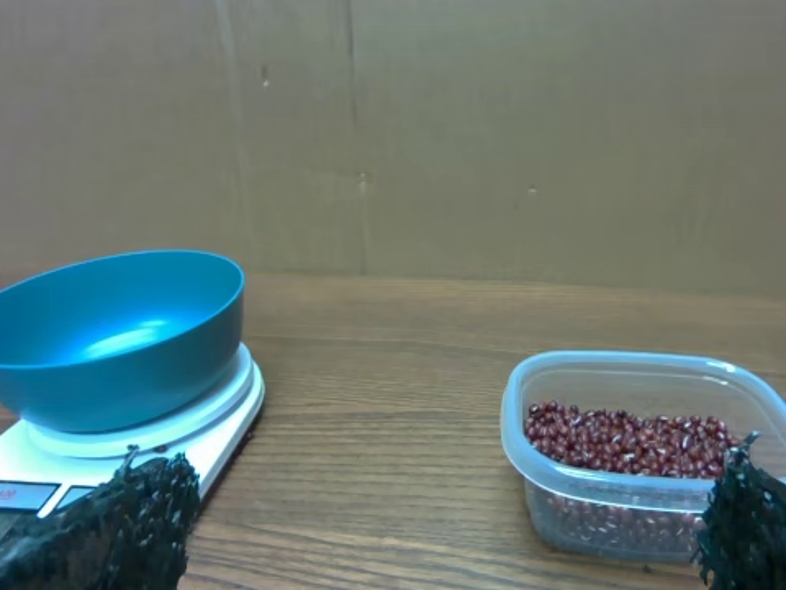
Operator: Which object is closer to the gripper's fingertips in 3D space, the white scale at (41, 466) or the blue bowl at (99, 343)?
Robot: white scale
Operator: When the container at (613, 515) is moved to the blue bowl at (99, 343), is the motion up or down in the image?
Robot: up
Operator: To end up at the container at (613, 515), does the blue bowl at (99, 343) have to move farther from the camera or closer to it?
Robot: closer
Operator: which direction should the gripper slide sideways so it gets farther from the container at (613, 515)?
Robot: left
